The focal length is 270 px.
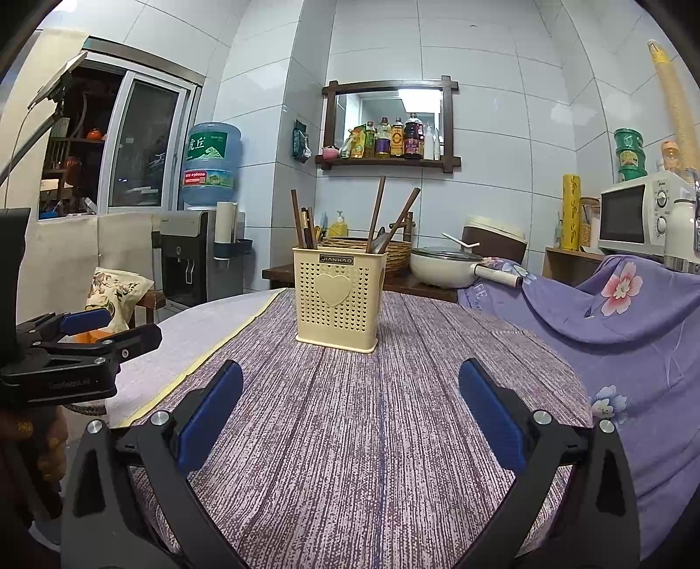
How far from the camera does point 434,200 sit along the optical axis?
1.280 m

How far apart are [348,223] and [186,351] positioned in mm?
1200

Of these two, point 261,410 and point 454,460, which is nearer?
point 454,460

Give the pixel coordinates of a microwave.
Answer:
(639, 217)

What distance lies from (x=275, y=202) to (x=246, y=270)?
35.5 centimetres

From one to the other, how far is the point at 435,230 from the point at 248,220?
3.023 feet

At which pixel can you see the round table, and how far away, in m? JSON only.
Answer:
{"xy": [350, 438], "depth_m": 0.224}

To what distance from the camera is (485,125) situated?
3.639ft

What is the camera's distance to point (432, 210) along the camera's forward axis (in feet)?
4.247

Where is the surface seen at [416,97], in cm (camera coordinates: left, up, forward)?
(-37.0, 102.0, 120.3)

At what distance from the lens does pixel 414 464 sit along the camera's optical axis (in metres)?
0.189

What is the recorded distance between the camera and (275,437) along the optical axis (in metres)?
0.217

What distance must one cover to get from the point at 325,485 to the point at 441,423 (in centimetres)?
13.9

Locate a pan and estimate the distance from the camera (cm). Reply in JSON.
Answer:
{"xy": [442, 265], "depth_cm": 88.7}

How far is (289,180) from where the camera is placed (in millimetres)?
1218

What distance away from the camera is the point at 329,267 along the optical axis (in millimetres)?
402

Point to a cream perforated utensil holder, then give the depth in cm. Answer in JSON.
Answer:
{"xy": [340, 299], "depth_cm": 40.8}

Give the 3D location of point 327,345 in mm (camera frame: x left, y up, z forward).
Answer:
(37, -102, 431)

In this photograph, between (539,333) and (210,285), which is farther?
(210,285)

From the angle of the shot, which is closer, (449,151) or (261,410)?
(261,410)

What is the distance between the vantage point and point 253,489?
0.151m
